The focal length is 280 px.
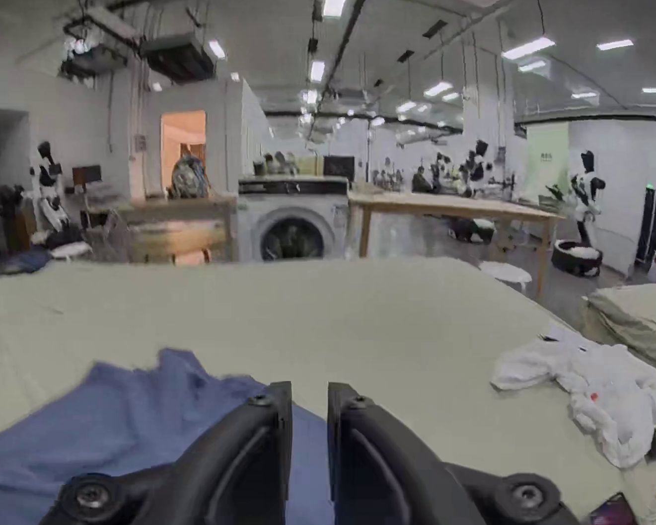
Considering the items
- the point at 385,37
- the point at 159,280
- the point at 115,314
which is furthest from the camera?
the point at 385,37

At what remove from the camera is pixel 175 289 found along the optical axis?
0.720 meters

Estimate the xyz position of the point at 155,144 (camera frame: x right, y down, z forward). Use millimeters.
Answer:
(-3950, -2736, 5334)

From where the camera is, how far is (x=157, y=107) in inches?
199.57

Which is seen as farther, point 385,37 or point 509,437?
point 385,37

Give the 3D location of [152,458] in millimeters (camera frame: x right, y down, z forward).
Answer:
(-211, 243, 245)

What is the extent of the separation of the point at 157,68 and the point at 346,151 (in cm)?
548.7

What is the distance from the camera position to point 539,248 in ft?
12.298

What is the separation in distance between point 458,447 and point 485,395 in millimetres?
122

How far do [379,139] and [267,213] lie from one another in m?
7.378

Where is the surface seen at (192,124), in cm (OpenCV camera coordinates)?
(-315.5, -327.5, 563.3)

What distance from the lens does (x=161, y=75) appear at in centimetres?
484.6

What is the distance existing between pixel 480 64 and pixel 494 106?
1045mm

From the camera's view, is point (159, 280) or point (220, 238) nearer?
point (159, 280)

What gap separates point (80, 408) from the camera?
10.94 inches

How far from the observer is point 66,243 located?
2504 mm

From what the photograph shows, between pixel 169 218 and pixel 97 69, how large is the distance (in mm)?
5553

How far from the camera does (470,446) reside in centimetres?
29.1

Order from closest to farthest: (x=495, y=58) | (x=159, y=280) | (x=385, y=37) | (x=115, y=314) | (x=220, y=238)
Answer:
(x=115, y=314) → (x=159, y=280) → (x=220, y=238) → (x=495, y=58) → (x=385, y=37)

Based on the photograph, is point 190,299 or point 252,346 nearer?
point 252,346

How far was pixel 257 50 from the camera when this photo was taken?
685.2cm

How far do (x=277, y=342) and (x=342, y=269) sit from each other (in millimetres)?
459

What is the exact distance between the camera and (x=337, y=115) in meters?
7.787
